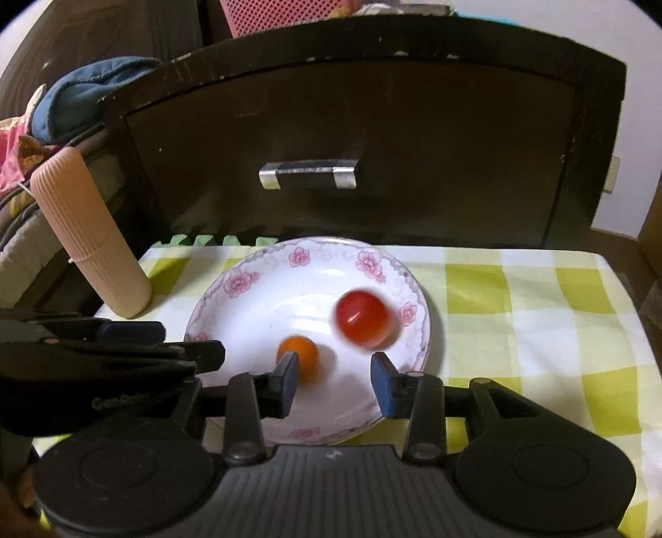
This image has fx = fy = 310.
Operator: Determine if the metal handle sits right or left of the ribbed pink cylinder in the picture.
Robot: right
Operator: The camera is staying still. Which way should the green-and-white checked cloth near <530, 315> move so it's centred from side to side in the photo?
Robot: left
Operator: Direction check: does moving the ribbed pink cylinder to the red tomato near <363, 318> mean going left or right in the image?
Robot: right
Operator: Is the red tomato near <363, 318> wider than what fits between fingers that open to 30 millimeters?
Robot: yes
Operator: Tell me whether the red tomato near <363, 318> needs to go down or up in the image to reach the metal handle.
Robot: up
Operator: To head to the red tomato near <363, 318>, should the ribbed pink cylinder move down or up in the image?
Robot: down
